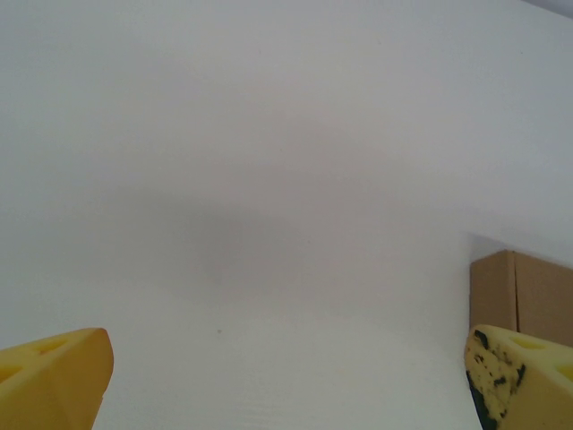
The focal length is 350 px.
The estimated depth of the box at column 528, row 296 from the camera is 9.4 inches.
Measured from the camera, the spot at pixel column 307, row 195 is 11.0 inches away.
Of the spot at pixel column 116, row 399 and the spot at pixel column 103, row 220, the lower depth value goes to the spot at pixel column 116, row 399.
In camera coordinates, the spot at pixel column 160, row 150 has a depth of 10.6 inches.
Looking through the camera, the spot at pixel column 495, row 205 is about 12.5 inches away.
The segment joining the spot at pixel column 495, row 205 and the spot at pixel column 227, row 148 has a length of 9.7 inches.
